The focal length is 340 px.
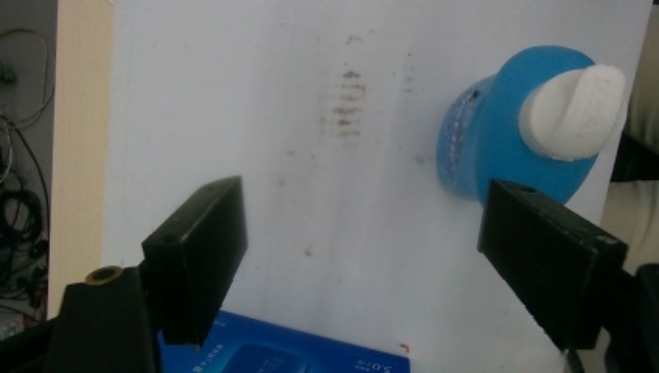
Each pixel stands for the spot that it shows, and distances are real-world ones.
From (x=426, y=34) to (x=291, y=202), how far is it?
20.4 cm

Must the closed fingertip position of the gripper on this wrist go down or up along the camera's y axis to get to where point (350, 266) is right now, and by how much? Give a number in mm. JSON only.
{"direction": "down", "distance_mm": 73}

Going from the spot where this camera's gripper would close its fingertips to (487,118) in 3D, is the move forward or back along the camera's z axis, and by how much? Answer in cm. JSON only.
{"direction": "forward", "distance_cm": 4.1}

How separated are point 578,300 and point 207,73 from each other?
360mm

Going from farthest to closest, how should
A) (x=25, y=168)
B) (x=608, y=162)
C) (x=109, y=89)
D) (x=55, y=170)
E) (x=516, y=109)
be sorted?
(x=25, y=168) → (x=55, y=170) → (x=109, y=89) → (x=608, y=162) → (x=516, y=109)

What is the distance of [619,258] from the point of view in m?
0.064

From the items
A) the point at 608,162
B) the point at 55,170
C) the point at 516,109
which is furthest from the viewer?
the point at 55,170

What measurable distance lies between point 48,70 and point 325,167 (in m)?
1.272

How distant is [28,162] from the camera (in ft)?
3.823

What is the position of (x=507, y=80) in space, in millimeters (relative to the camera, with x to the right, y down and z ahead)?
(79, -48, 149)

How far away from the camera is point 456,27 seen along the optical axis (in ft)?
0.987

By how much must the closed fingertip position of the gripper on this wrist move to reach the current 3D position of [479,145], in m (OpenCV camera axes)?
(0.062, -0.027, 0.047)

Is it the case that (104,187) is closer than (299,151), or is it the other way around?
(299,151)

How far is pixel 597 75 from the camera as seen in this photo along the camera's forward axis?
0.375 ft

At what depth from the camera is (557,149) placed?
0.415 ft

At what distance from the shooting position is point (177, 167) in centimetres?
36.4

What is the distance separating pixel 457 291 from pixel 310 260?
14.7 cm

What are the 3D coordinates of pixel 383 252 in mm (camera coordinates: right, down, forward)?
(52, 65, 333)

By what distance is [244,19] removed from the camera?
335mm

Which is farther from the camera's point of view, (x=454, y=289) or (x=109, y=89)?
(x=109, y=89)

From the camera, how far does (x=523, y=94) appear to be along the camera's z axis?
14.1cm

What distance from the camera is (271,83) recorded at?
33.6cm

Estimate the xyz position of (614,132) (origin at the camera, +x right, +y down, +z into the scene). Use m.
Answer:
(0.101, -0.019, 0.119)

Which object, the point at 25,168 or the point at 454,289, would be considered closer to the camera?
the point at 454,289

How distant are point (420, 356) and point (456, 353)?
3.5cm

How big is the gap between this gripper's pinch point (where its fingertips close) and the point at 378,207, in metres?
0.220

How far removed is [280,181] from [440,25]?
0.209m
